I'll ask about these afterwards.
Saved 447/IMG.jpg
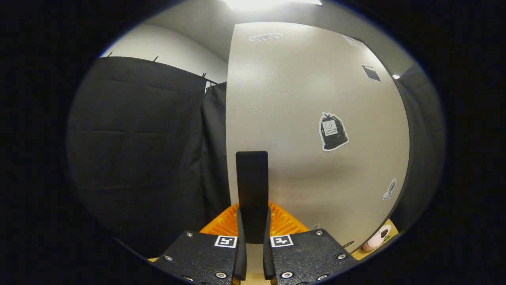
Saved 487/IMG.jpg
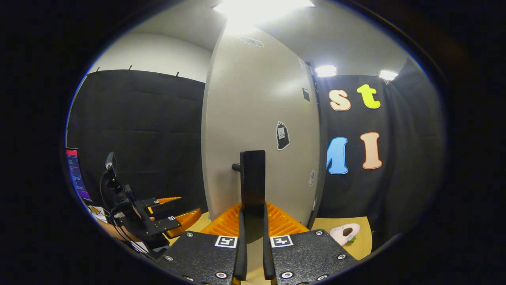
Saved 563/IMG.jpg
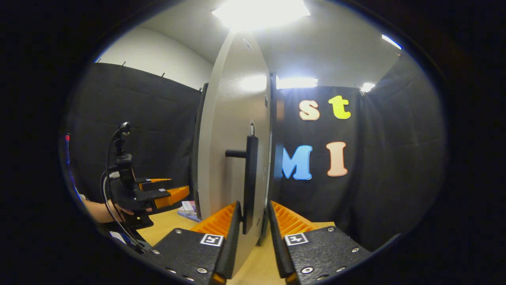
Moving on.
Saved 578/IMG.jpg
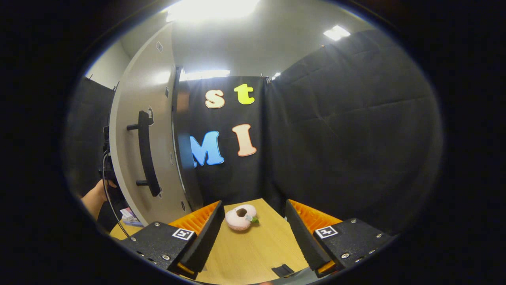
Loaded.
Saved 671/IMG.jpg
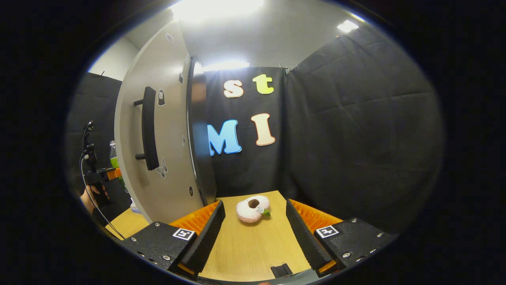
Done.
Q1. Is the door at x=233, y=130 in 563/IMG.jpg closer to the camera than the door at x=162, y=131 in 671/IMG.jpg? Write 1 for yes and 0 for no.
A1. 1

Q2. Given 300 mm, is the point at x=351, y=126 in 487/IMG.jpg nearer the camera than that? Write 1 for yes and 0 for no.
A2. 0

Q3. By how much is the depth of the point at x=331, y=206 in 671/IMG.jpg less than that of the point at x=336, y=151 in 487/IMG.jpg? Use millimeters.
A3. 155 mm

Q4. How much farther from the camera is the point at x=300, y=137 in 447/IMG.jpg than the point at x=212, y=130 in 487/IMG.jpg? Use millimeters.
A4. 33 mm

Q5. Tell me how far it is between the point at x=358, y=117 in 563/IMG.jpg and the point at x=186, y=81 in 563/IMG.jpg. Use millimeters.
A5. 2172 mm

